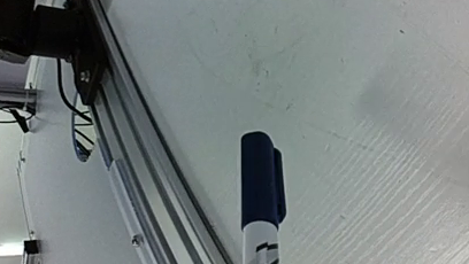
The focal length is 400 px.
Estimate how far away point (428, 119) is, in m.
0.161
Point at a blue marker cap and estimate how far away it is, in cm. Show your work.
Location: (263, 187)
Edge pixels: (241, 180), (283, 180)
Size in the image = 283 - 241 = 42 px
Real size ≈ 1.4 cm
Distance = focal length · real size / size in the image = 400 · 1.4 / 42 = 13.3 cm
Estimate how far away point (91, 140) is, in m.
0.429
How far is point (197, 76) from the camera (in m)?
0.291
